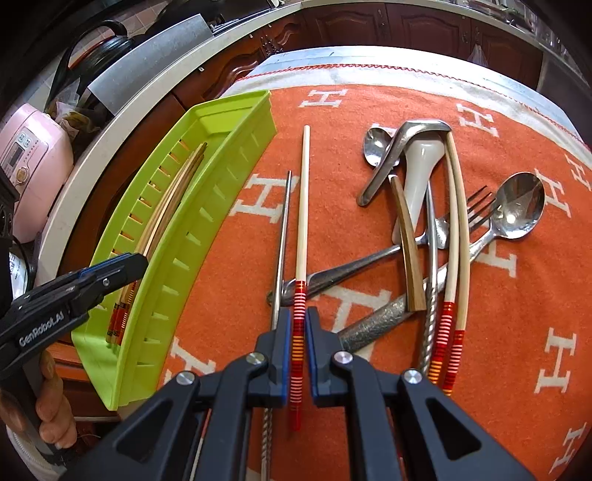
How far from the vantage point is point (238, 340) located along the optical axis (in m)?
0.135

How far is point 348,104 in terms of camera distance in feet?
0.643

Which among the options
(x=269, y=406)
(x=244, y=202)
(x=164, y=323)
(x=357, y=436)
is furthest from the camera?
(x=244, y=202)

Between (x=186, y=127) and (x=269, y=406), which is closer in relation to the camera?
(x=269, y=406)

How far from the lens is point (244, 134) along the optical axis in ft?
0.530

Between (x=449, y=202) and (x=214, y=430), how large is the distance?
0.535 ft

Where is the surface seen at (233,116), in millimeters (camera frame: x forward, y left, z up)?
(208, 70, 152)

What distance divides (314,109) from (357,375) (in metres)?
0.241

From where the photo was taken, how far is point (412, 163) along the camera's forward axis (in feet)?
0.439

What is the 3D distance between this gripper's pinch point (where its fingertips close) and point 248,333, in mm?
35

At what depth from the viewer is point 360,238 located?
139 mm

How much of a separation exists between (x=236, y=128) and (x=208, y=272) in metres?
0.112

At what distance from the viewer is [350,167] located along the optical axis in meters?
0.162

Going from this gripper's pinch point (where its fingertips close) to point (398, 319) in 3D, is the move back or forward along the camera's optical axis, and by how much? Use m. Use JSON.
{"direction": "back", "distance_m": 0.018}

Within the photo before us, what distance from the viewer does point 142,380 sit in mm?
120

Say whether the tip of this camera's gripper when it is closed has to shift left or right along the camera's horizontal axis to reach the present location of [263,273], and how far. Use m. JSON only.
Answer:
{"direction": "left", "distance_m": 0.023}

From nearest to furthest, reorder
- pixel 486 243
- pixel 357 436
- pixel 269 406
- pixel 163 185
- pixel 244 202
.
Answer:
pixel 357 436
pixel 269 406
pixel 486 243
pixel 244 202
pixel 163 185

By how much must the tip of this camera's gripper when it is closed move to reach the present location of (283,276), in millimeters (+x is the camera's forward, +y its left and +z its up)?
(14, 9, 23)

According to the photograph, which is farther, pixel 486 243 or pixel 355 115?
pixel 355 115

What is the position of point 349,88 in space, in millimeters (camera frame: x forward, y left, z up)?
(210, -63, 198)

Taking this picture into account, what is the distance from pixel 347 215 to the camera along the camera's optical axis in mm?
148

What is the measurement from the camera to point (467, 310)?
0.304 ft

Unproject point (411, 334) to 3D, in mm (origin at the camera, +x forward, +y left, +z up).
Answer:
(108, -63, -44)

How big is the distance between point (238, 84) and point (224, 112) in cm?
16.5

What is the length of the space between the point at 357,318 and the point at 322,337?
3.5 centimetres

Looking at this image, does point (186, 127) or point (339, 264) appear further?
point (186, 127)
